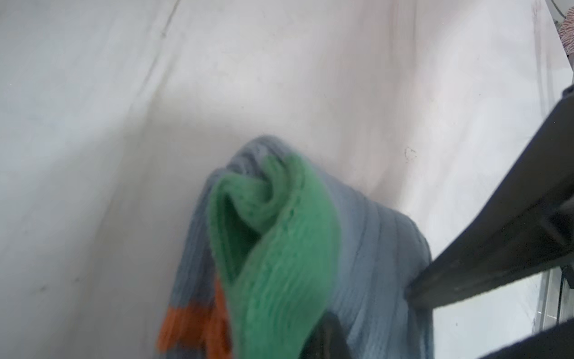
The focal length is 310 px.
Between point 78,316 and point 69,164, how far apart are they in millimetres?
36

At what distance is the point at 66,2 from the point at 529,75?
408mm

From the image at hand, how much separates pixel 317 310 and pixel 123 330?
53 millimetres

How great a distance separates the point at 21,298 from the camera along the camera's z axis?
80mm

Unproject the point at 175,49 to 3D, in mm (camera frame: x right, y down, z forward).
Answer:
(-36, -41, 105)

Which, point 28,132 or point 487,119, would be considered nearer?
point 28,132

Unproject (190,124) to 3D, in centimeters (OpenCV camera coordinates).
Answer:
(-3.1, -1.7, 10.5)

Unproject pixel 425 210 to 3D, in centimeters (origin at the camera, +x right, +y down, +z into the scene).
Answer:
(8.0, 1.6, 16.8)

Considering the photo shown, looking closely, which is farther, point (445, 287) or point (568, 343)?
point (445, 287)

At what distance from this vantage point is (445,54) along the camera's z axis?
8.17 inches

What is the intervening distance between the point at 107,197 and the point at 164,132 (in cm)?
2.3

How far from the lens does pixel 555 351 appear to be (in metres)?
0.07

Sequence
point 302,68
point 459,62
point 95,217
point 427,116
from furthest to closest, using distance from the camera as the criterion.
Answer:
1. point 459,62
2. point 427,116
3. point 302,68
4. point 95,217

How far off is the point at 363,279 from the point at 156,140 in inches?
3.05

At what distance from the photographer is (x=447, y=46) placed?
0.695 feet

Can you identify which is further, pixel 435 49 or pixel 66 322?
pixel 435 49

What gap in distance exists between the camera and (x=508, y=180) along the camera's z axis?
0.09 metres

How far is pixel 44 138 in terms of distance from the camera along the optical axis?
8.5 cm

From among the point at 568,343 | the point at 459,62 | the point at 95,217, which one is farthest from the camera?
the point at 459,62

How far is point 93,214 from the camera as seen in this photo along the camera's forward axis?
3.49 inches

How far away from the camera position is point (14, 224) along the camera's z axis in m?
0.08

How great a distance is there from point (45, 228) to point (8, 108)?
29mm

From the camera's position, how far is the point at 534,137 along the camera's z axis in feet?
0.28
